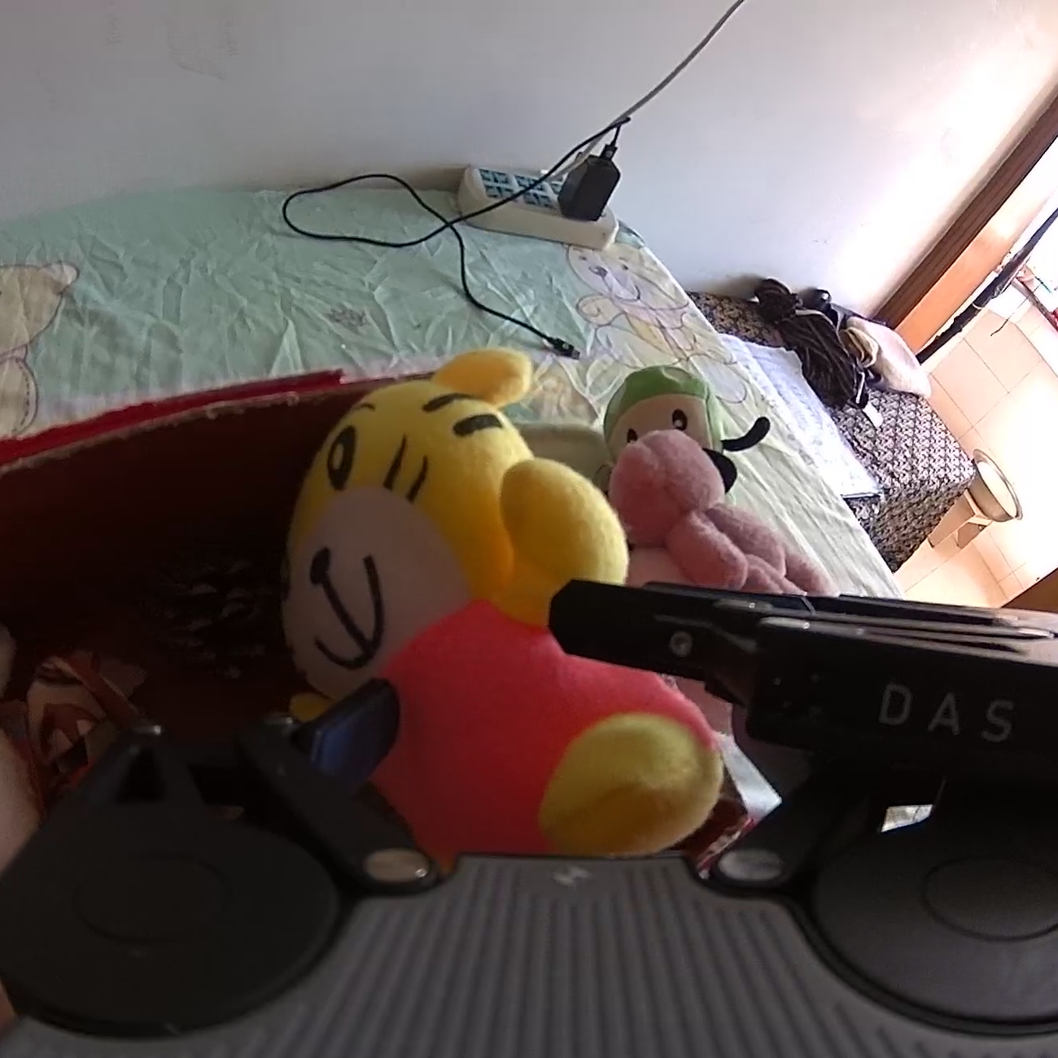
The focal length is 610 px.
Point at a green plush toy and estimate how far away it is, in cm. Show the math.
Location: (654, 398)
Opposite edges: (609, 403), (755, 444)
Span in pixels = √((755 - 609)² + (444 - 403)²) = 152 px
Physical span ≈ 9.8 cm
Distance = focal length · physical span / span in pixels = 610 · 9.8 / 152 = 39.3 cm
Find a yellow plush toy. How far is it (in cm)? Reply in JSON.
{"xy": [433, 548], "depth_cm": 15.4}
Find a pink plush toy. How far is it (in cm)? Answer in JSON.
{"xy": [668, 494], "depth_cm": 29.7}
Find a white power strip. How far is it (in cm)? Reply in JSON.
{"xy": [537, 215], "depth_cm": 54.7}
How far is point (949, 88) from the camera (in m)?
0.67
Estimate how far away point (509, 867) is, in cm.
6.1
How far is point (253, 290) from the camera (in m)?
0.38
